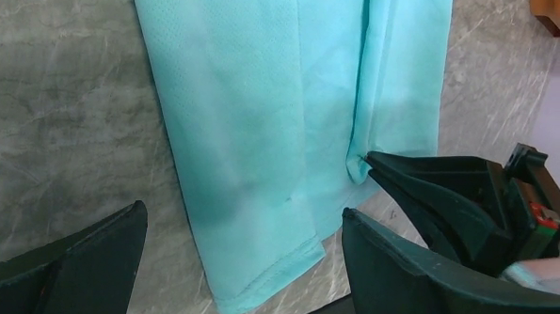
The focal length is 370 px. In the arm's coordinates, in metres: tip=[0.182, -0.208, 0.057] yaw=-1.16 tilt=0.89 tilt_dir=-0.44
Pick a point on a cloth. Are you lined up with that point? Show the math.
Cloth: at (297, 54)
Spot straight below the gripper: (186, 184)
Gap right in the picture ≈ 0.075 m
Gap up in the picture ≈ 0.059 m
Picture right, in the arm's axes = (cos(yaw), sin(yaw)) = (cos(-1.16), sin(-1.16)) = (0.399, -0.917)
Picture up, in the arm's axes = (-sin(yaw), cos(yaw)) = (0.917, 0.399)
Move = gap right · picture right + gap up · picture up = 0.075 · (0.399, -0.917) + 0.059 · (0.917, 0.399) = (0.084, -0.045) m
Goal = tip + move = (0.182, -0.208) + (0.084, -0.045) = (0.266, -0.253) m
Distance to move = √(0.084² + (-0.045)²) = 0.095 m
Lined up (within 0.02 m)? 0.095 ≥ 0.02, so no
